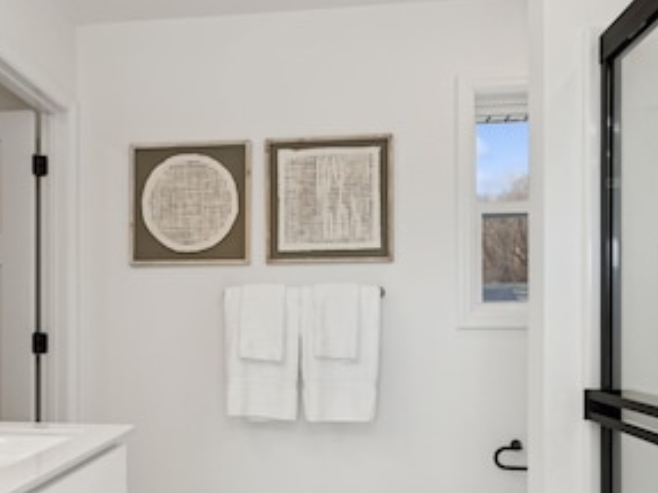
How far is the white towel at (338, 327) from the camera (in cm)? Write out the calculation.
Edge pixels: (335, 284), (335, 360)
Real size: about 29.9 cm
Size in the image = 360 - 284 = 76 px
Focal length: about 660 px
Depth = focal length * real size / size in the image = 660 * 29.9 / 76 = 259.7 cm
